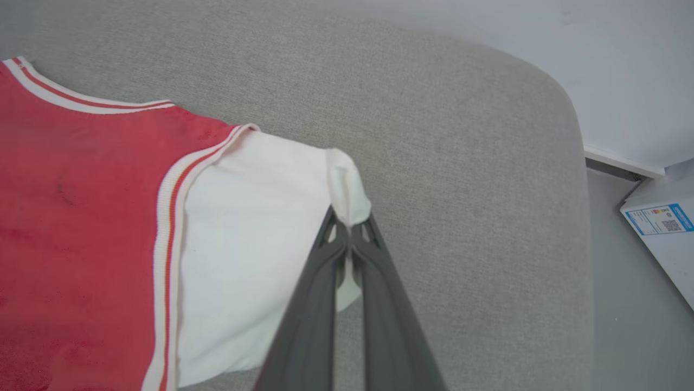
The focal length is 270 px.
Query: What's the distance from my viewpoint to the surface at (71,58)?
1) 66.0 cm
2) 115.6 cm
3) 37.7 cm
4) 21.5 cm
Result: 4) 21.5 cm
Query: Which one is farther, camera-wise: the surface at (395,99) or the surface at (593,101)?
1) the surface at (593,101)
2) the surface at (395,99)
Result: 1) the surface at (593,101)
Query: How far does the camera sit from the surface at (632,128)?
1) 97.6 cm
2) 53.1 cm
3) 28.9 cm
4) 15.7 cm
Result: 2) 53.1 cm
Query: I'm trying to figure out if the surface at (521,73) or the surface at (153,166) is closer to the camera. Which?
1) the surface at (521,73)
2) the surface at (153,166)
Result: 2) the surface at (153,166)
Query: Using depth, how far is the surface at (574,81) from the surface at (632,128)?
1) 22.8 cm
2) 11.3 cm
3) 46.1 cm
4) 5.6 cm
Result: 1) 22.8 cm
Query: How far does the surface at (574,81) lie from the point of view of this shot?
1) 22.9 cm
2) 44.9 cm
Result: 2) 44.9 cm
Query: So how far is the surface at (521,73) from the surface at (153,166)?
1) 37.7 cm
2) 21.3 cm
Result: 1) 37.7 cm
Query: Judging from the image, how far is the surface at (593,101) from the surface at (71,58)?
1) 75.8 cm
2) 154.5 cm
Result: 1) 75.8 cm
